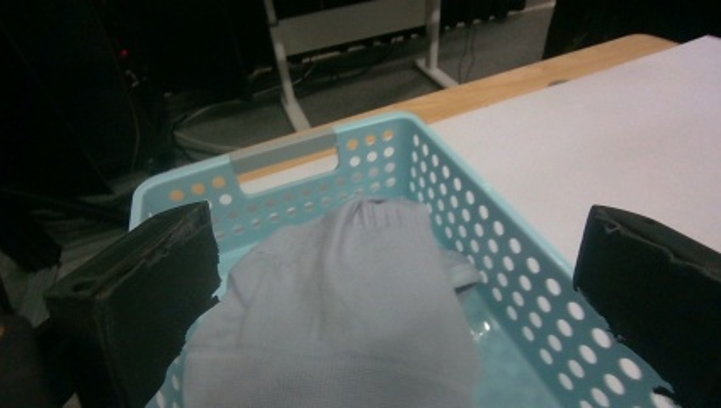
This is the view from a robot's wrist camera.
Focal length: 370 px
[request] Find the depth of the point at (437, 315). Measure in cm.
[reply] approximately 15.4 centimeters
[request] I need to know which of the point at (90, 220) and the point at (482, 225) is farther from the camera.
[reply] the point at (90, 220)
[request] The point at (701, 390) from the point at (482, 225), distance, in cm?
[reply] approximately 17.6 centimeters
[request] how far is the point at (186, 128) from the point at (534, 294) in real life
Measure in cm.
[reply] approximately 181.0 centimeters
